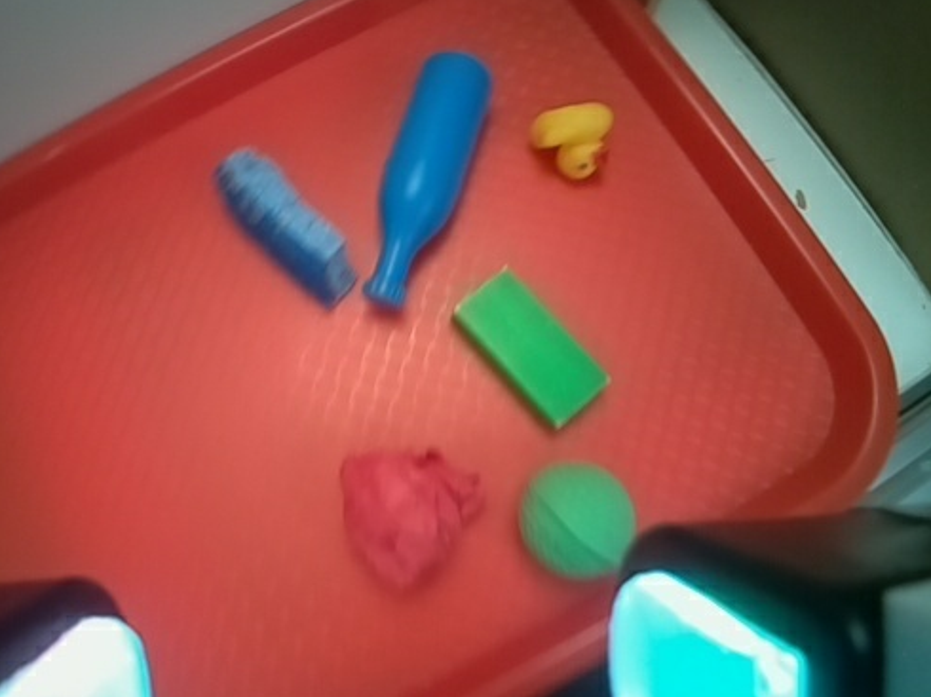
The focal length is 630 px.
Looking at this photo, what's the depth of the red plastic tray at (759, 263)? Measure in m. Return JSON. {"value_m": 0.269}
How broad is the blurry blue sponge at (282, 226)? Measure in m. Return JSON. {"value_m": 0.029}
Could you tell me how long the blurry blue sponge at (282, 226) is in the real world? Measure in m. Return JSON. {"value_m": 0.081}
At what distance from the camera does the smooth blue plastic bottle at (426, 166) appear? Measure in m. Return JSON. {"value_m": 0.263}
